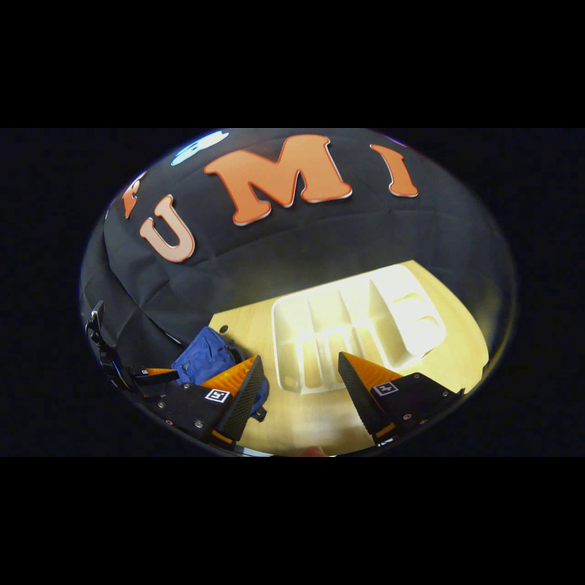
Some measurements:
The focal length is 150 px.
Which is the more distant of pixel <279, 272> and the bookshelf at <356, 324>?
Pixel <279, 272> is further away.
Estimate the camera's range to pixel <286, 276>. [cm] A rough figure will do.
Its depth is about 55 cm.
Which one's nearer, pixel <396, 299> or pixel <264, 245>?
Looks like pixel <396, 299>.
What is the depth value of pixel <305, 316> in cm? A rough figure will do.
About 37 cm from the camera.
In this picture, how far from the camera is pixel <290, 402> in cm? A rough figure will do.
It's roughly 29 cm from the lens.
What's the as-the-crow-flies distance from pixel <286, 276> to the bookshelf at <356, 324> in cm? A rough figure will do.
Somewhere around 32 cm.
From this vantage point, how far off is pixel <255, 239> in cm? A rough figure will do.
Depth: 42 cm.
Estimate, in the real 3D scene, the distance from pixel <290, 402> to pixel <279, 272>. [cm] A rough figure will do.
Roughly 48 cm.
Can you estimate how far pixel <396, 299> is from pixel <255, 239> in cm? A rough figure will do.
My estimate is 42 cm.
